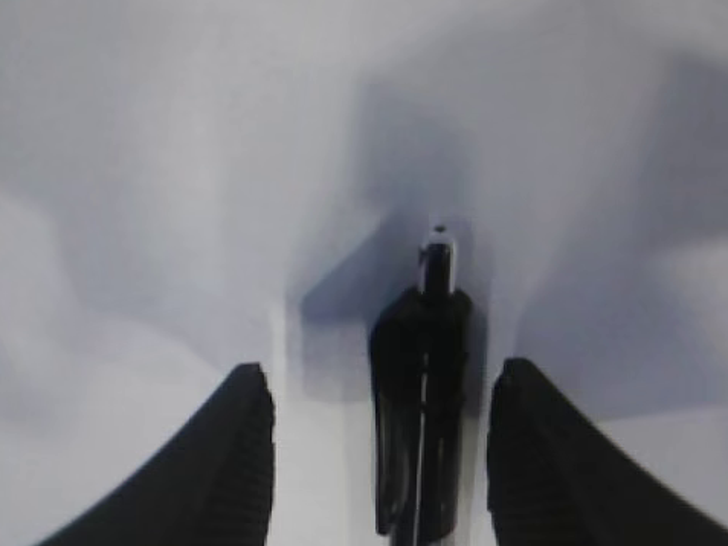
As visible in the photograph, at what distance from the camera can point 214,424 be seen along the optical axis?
3.81 inches

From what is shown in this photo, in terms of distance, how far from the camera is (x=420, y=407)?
123 mm

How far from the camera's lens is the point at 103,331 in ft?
0.455

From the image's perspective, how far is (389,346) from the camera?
4.71 inches

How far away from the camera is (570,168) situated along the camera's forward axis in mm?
111

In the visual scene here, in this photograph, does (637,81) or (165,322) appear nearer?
(637,81)

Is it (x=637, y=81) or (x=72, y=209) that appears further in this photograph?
(x=72, y=209)

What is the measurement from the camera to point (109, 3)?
0.372 ft

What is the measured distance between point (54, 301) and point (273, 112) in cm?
5.6

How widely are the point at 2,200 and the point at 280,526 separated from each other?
0.080m

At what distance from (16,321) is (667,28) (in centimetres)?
12.1

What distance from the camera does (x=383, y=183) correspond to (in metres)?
0.118

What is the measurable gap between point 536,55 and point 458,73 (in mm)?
11

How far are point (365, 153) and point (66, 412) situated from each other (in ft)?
0.262

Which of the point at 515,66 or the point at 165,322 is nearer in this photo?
the point at 515,66

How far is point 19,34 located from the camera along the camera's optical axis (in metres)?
0.118

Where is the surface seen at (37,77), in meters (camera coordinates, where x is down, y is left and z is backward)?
(-0.032, 0.052, -0.120)

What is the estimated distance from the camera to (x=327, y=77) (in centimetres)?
11.2

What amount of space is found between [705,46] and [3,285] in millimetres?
123

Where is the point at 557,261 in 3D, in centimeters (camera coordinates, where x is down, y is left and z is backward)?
(-0.2, -3.1, -11.8)

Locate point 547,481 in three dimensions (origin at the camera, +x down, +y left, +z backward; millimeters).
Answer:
(24, -21, -88)
